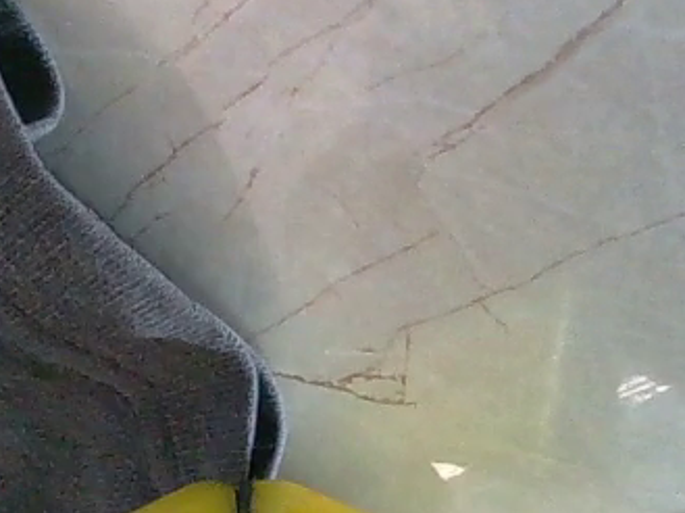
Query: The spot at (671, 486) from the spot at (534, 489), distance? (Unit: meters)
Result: about 0.014 meters
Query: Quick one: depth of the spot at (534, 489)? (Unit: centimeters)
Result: about 9.7 centimeters
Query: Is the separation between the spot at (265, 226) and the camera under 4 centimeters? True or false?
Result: false
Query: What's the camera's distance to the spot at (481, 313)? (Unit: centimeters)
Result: about 8.9 centimeters
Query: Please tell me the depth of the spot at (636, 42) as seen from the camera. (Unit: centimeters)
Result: about 7.4 centimeters
